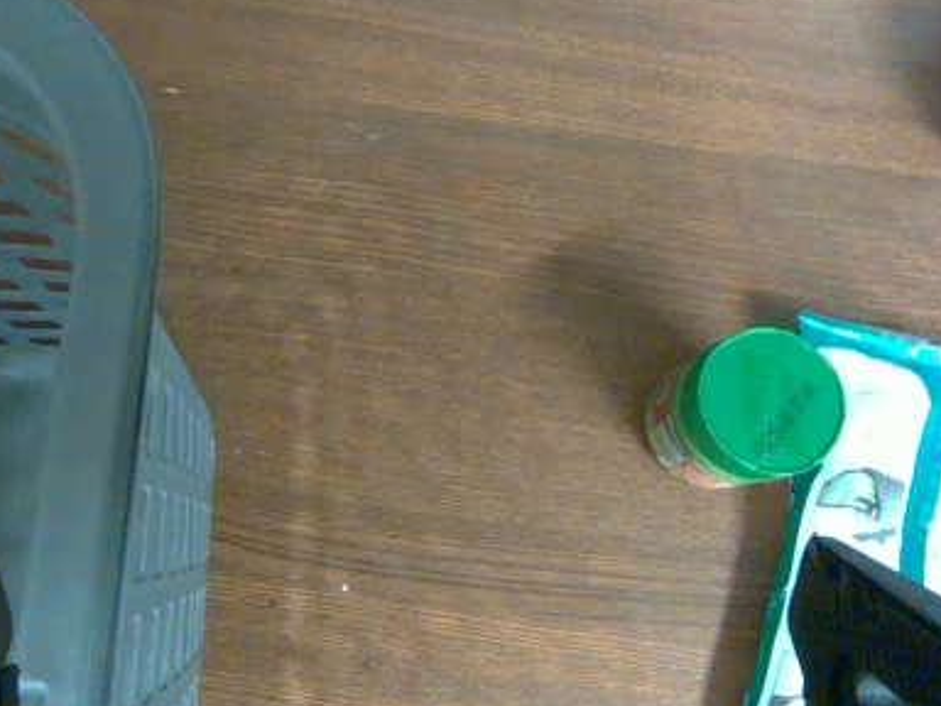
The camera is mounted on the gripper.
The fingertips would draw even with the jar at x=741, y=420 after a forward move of 22.4 centimeters.
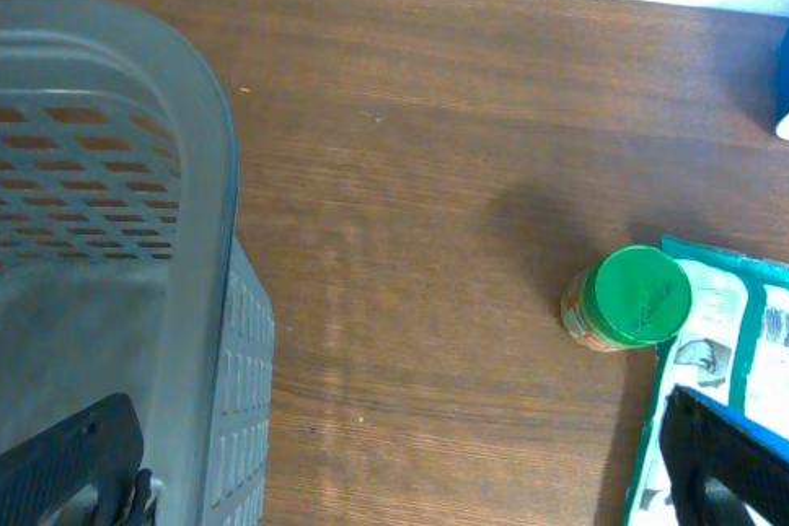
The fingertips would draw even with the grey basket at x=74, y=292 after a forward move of 28.0 centimeters.
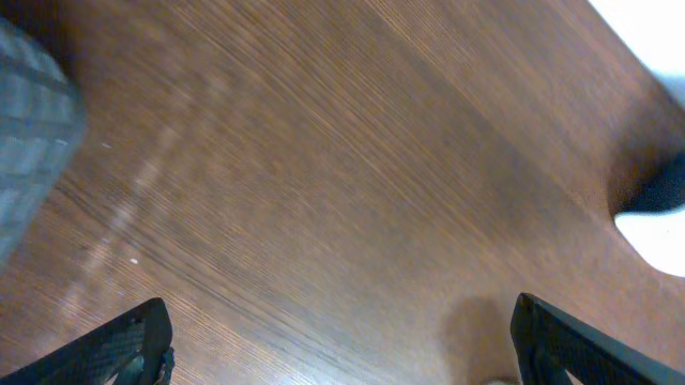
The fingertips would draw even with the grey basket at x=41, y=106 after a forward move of 11.0 centimeters.
